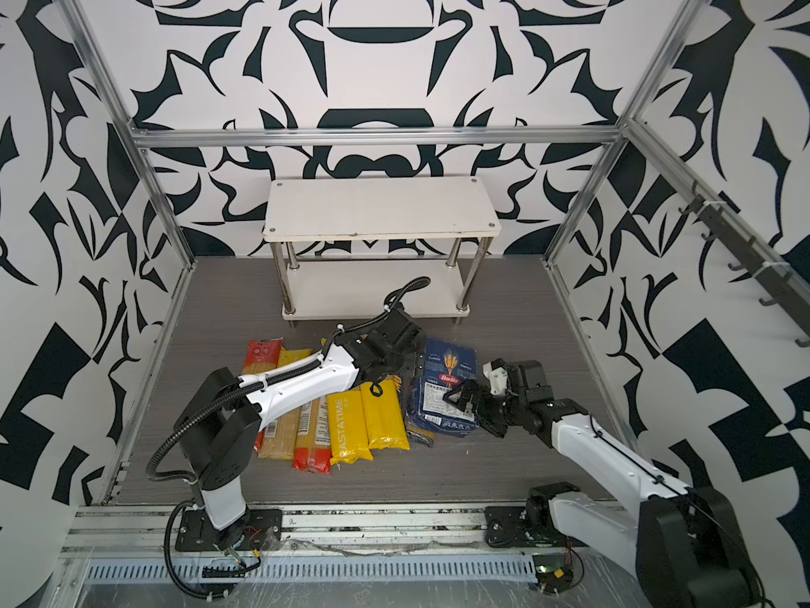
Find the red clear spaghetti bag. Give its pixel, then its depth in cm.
(312, 453), 81.4 cm
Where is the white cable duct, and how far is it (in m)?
(412, 567), 0.715 m
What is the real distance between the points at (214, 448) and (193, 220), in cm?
88.8
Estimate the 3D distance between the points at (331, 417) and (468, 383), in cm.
30.7
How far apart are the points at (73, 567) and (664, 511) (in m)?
0.949
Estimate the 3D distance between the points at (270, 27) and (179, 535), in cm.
102.6
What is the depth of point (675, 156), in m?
0.797
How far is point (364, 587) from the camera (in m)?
0.693
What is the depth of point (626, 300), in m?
0.940
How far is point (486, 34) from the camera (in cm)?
79.7
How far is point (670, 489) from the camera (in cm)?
44.8
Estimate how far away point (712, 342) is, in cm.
70.4
